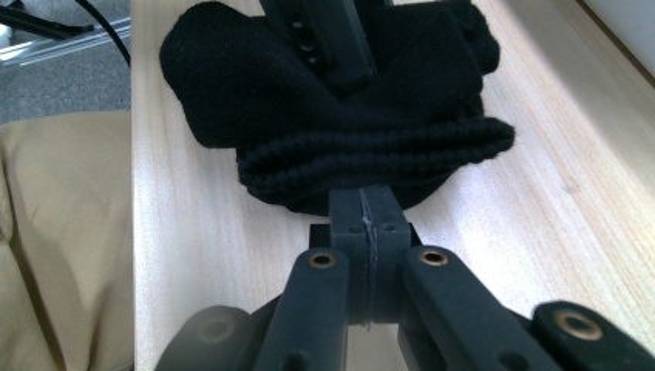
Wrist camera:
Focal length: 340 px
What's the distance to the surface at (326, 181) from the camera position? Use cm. 8.8 centimetres
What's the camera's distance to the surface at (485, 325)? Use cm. 5.0 centimetres
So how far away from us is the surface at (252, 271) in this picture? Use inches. 4.4 inches
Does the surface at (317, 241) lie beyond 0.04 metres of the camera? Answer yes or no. yes
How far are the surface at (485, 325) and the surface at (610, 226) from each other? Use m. 0.089 metres
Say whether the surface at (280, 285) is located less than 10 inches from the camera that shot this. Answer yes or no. yes
